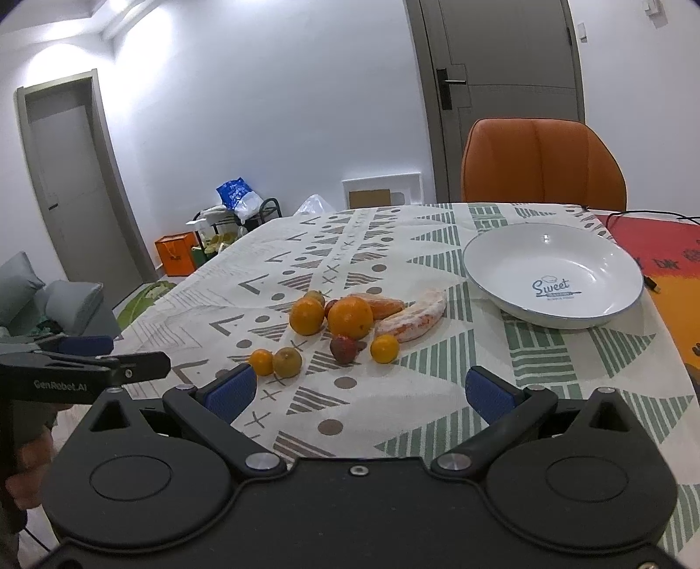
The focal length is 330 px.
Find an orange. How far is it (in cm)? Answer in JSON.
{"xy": [351, 318], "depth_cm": 30.0}
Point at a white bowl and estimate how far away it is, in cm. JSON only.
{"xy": [550, 275], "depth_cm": 33.7}
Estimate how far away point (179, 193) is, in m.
2.232
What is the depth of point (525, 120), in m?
0.749
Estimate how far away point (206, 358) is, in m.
0.324
